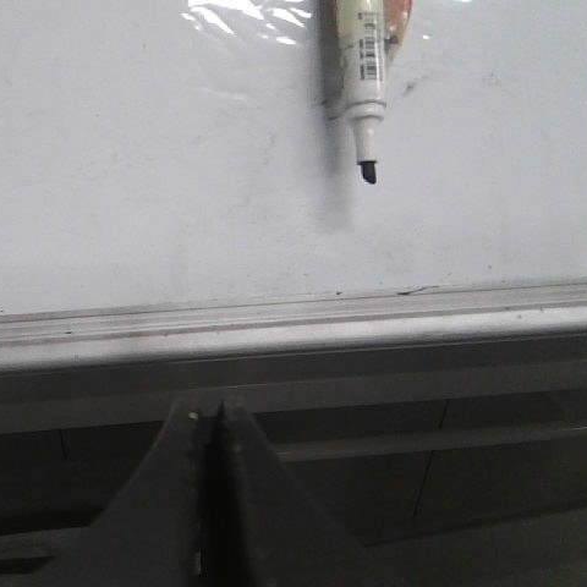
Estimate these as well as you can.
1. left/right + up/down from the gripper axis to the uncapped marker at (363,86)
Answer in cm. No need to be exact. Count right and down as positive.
6, -6
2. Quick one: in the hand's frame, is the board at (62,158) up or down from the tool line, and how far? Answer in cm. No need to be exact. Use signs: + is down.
-3
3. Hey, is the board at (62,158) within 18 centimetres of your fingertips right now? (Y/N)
Y
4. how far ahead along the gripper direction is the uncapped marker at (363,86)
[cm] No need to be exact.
12
